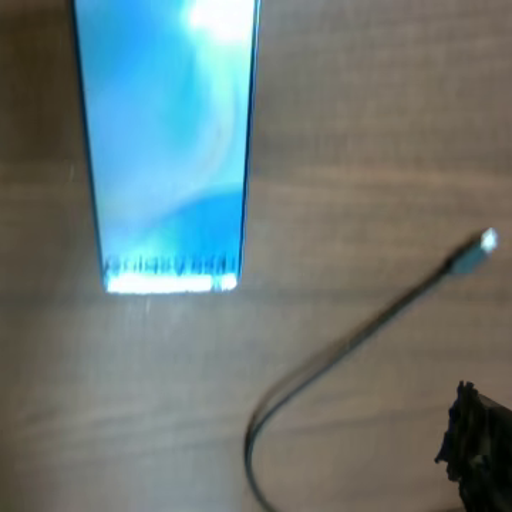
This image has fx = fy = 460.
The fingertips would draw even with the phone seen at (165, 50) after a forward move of 14 centimeters.
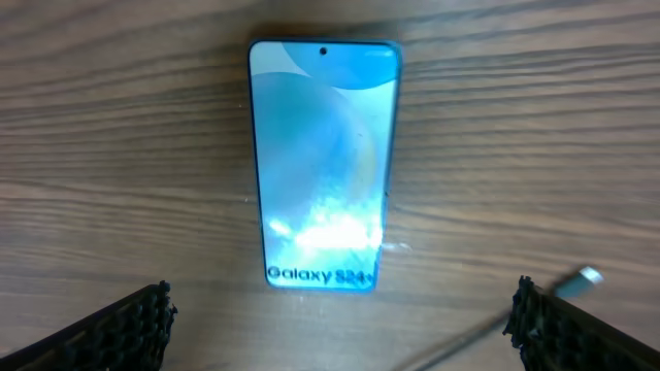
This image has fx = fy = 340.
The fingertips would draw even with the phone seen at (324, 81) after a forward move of 10 centimeters.
